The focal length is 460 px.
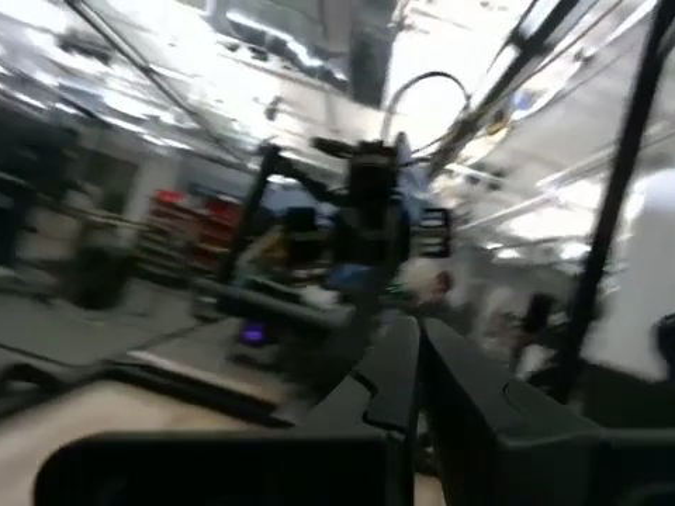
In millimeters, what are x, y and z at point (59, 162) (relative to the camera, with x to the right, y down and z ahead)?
(-2939, -962, 5096)

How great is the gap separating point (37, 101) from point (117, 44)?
3.932 ft

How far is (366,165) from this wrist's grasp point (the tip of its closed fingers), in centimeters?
37.6

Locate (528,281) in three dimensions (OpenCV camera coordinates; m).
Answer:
(2.122, 0.322, 4.893)

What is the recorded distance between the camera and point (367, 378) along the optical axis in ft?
0.237

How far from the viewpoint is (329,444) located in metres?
0.035

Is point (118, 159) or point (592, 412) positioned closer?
point (592, 412)

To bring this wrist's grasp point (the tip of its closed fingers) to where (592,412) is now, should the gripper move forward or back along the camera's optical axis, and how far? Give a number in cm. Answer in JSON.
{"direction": "forward", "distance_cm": 22.0}

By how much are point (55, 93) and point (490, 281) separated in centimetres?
532.2

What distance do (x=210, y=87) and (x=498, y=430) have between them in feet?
18.627

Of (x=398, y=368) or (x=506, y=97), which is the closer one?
(x=398, y=368)

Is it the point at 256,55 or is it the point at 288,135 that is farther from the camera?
the point at 288,135

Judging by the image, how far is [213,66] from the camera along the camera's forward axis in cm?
495.5

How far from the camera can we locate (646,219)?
10.782 ft

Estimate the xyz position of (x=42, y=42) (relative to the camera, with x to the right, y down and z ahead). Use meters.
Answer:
(-3.122, -2.237, 5.126)

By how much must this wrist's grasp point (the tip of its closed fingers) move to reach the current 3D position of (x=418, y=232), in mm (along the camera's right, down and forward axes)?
(70, -43, 392)

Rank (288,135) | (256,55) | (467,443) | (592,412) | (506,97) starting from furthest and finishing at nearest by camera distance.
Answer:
(288,135), (256,55), (506,97), (592,412), (467,443)

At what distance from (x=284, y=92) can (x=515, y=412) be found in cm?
518.9

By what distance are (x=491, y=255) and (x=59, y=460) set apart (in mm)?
5302

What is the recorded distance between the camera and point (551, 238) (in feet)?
15.883

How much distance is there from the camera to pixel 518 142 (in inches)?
165.83

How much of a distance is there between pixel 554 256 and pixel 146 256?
4.650 metres

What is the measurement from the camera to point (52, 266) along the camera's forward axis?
5.070 m

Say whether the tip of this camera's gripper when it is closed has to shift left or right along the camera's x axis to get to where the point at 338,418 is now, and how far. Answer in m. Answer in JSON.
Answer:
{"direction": "left", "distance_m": 0.020}

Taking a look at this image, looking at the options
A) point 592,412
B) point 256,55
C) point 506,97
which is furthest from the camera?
point 256,55

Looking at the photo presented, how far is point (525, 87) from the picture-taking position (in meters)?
3.499

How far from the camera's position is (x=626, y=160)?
0.946 metres
